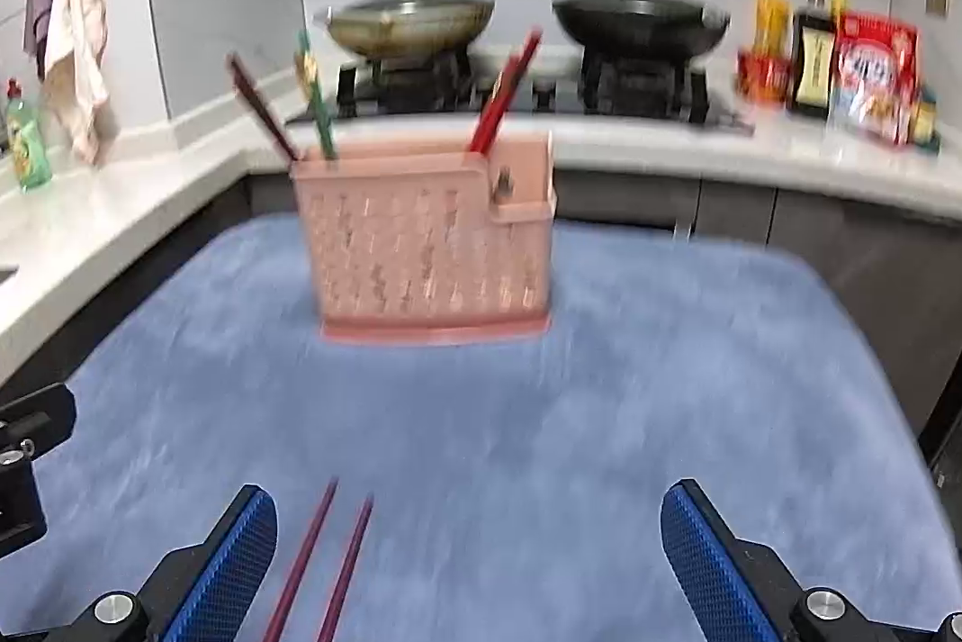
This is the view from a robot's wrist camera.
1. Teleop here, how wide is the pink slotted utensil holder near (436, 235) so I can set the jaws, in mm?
179
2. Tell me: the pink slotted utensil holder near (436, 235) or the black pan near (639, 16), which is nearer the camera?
pink slotted utensil holder
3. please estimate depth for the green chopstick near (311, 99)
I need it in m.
0.385
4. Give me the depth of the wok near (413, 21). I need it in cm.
80.7
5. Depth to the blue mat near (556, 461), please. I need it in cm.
33.6
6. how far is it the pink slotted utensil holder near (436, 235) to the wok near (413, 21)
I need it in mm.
625
